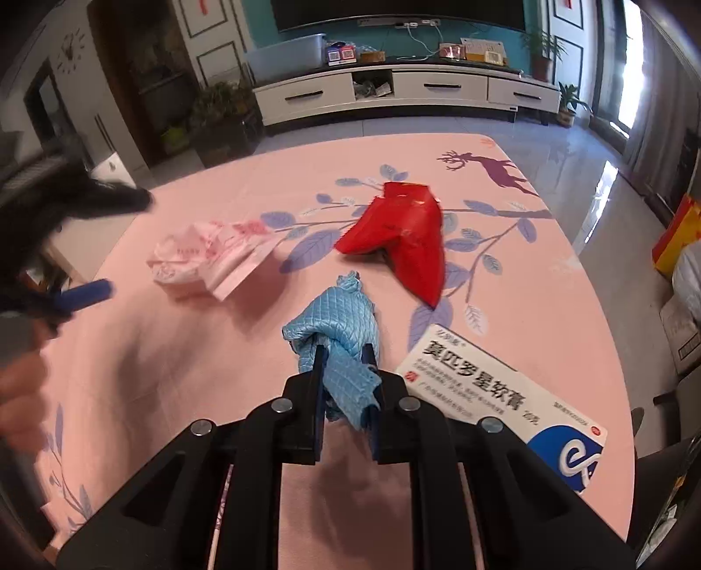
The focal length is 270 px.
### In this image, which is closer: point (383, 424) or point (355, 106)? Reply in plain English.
Point (383, 424), by the look of it.

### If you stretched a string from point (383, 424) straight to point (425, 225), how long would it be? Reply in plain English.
approx 122 millimetres

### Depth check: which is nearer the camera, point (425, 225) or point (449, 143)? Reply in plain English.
That would be point (425, 225).

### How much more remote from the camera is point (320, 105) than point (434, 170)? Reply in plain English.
By about 1120 millimetres.

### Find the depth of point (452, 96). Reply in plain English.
I'd say 1265 millimetres.

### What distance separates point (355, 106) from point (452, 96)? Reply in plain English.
Roughly 614 millimetres in a straight line.

